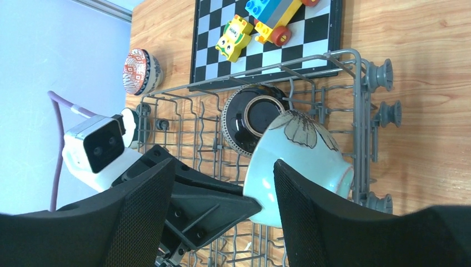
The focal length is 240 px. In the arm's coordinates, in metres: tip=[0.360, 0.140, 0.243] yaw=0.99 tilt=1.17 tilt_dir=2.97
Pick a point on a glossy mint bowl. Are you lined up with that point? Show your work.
Glossy mint bowl: pixel (296, 141)
Going straight down, the gripper lands at: (345, 164)
Gap right in the picture ≈ 0.011 m (measured parallel to the ground, though from here the point appears left of the landing spot)
Gap up in the picture ≈ 0.018 m
Picture right, in the arm's axes = (cos(yaw), sin(yaw)) = (cos(0.99), sin(0.99)) = (0.549, 0.836)
Picture up, in the arm's axes = (-sin(yaw), cos(yaw)) = (-0.836, 0.549)
Move = gap right × picture right + gap up × picture up = 0.011 × (0.549, 0.836) + 0.018 × (-0.836, 0.549) = (-0.009, 0.019) m
New position = tip + move = (0.360, 0.140) + (-0.009, 0.019) = (0.351, 0.159) m
Distance to move = √((-0.009)² + 0.019²) = 0.021 m
Lined up (within 0.02 m)? 0.021 ≥ 0.02, so no
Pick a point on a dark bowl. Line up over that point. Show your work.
Dark bowl: pixel (255, 104)
Going straight down, the gripper lands at: (345, 164)
Gap right in the picture ≈ -0.074 m
Gap up in the picture ≈ 0.074 m
Picture right, in the arm's axes = (cos(yaw), sin(yaw)) = (cos(0.99), sin(0.99)) = (0.549, 0.836)
Picture up, in the arm's axes = (-sin(yaw), cos(yaw)) = (-0.836, 0.549)
Move = gap right × picture right + gap up × picture up = -0.074 × (0.549, 0.836) + 0.074 × (-0.836, 0.549) = (-0.102, -0.021) m
New position = tip + move = (0.360, 0.140) + (-0.102, -0.021) = (0.258, 0.119) m
Distance to move = √((-0.102)² + (-0.021)²) = 0.104 m
Lined up to begin with (within 0.02 m)? 0.104 ≥ 0.02, so no
